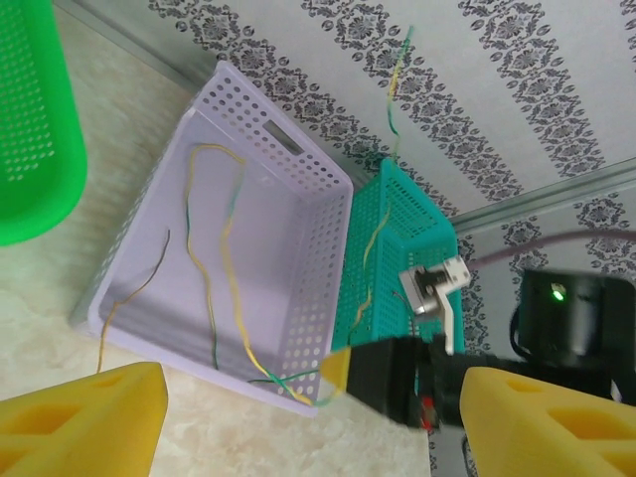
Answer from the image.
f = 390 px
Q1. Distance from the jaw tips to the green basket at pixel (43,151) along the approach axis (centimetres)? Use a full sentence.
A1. Ignoring sideways offset, the green basket at pixel (43,151) is ahead of the fingertips along the gripper's axis by 21.9 centimetres.

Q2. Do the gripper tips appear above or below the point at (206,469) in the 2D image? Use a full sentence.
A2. The gripper tips appear above the point at (206,469) in the 2D image.

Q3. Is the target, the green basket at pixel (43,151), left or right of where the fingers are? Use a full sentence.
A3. Relative to the gripper, the green basket at pixel (43,151) is on the left.

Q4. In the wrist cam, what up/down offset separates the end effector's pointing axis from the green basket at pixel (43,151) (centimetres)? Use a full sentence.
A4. In the tool frame, the green basket at pixel (43,151)'s up/down displacement from the approach line is 0.6 centimetres up.

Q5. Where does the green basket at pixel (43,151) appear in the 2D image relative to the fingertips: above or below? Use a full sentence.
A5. The green basket at pixel (43,151) appears above the fingertips in the 2D image.

